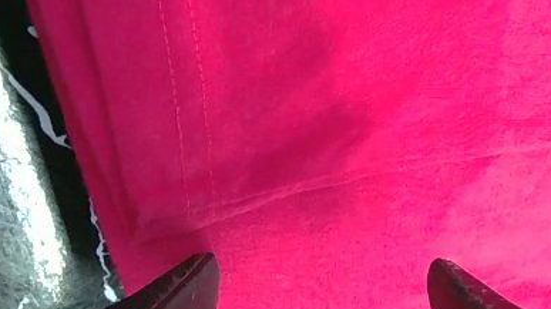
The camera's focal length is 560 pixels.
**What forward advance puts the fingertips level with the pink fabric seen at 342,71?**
3.1 cm

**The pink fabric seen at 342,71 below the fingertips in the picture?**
no

